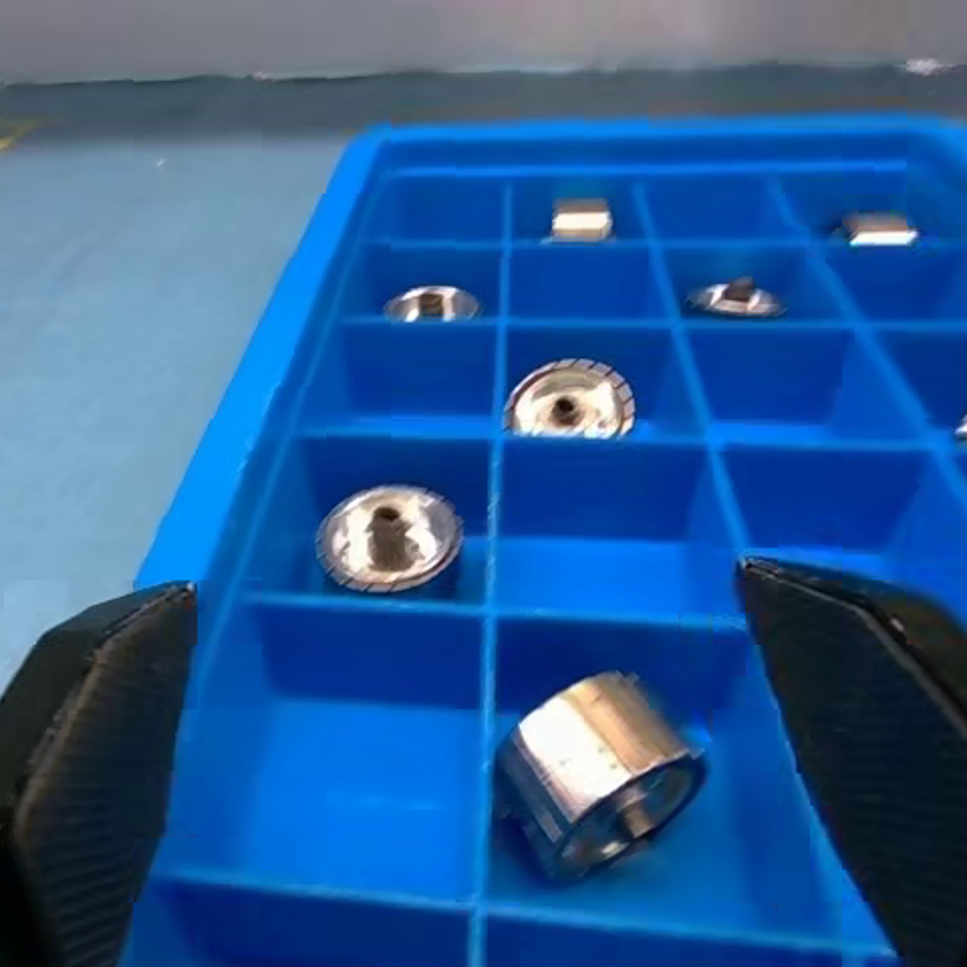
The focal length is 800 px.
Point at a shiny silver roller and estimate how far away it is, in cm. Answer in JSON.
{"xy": [595, 770], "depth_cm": 13.6}
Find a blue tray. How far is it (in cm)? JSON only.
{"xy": [335, 841], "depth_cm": 16.2}
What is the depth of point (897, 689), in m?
0.072
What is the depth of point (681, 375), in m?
0.221
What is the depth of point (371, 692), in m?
0.178
